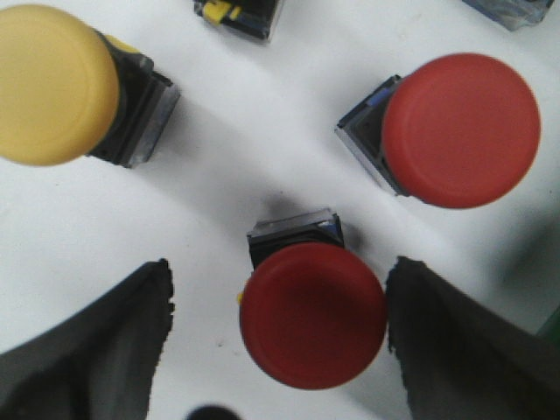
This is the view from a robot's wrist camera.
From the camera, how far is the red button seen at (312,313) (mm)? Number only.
108
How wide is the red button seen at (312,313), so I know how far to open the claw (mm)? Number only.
37
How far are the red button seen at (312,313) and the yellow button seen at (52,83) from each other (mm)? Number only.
83
